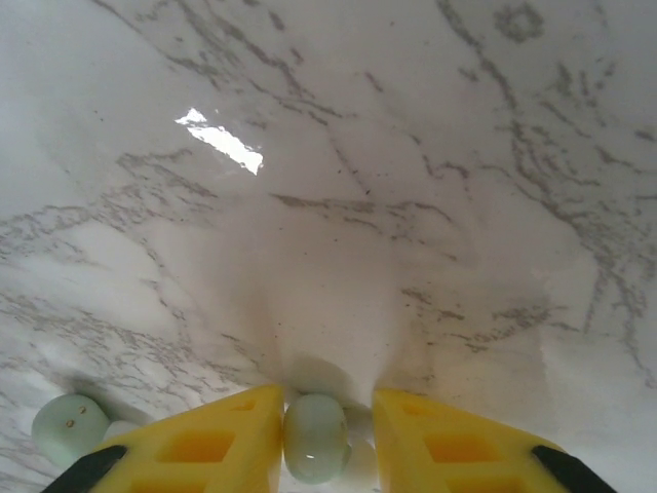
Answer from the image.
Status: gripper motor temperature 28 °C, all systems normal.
(1) If I'm looking through this camera, how far away is point x=406, y=323?
Solution: Around 8 cm
(2) what depth is point x=220, y=446 at
Solution: Around 7 cm
(3) What's the length of the vector from the pale green earbud near x=315, y=437 to point x=570, y=325?
Solution: Around 5 cm
(4) What distance is the pale green earbud near x=315, y=437 from the camera at?
Solution: Around 8 cm
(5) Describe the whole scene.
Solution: A glossy white surface with grey marble-like veins fills most of the view, with a bright reflection toward the upper left. At the bottom, two yellow gripper fingers with black parts are on either side of a small, smooth, pale green object. Another pale green rounded object with two gold dots lies at the lower left.
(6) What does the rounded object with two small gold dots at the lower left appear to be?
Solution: It appears to be a pale green earbud.
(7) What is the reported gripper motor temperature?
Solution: The reported gripper motor temperature is 28 °C.
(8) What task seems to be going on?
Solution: The gripper seems to be picking up or placing a small pale green object on the surface.
